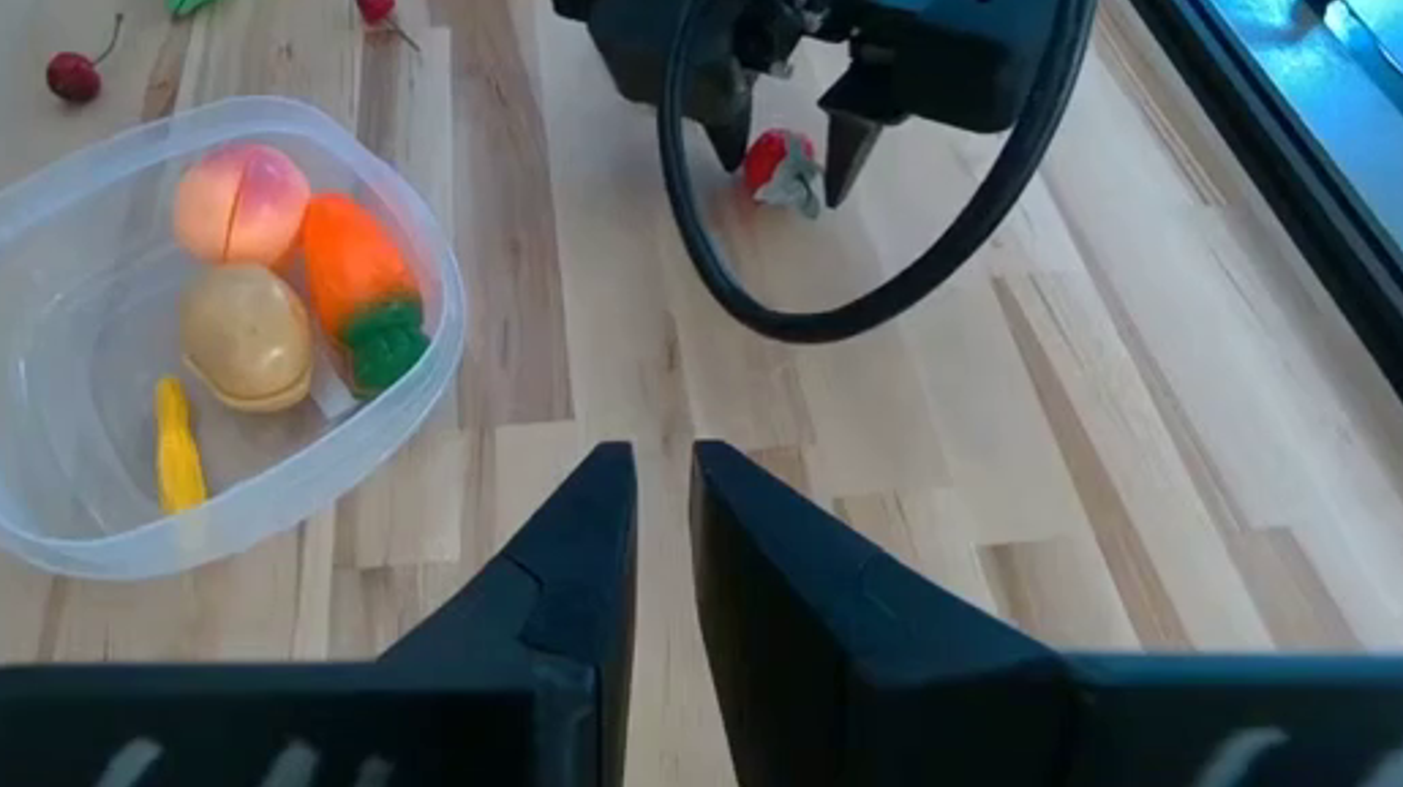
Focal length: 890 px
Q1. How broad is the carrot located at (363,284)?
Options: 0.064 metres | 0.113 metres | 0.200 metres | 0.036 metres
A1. 0.036 metres

